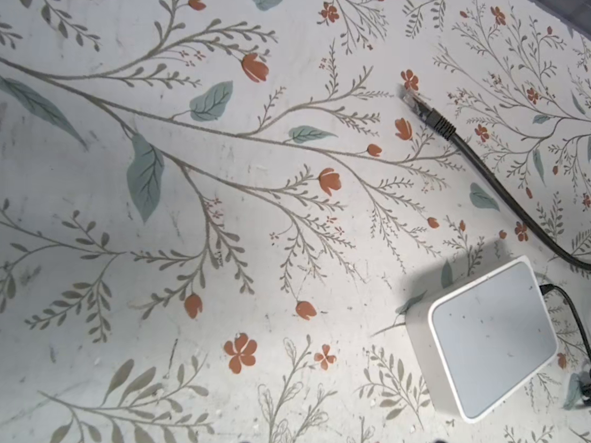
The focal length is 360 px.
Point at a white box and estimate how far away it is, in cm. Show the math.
Location: (481, 329)
Edges: (461, 283), (507, 396)
Apparent span = √((507 - 461)² + (396 - 283)²) = 122 px
Real span ≈ 7.2 cm
Distance from the camera = focal length × real span / apparent span = 360 × 7.2 / 122 = 21.2 cm
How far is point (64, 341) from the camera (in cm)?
14.7
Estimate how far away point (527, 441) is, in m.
0.254
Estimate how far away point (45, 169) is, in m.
0.155
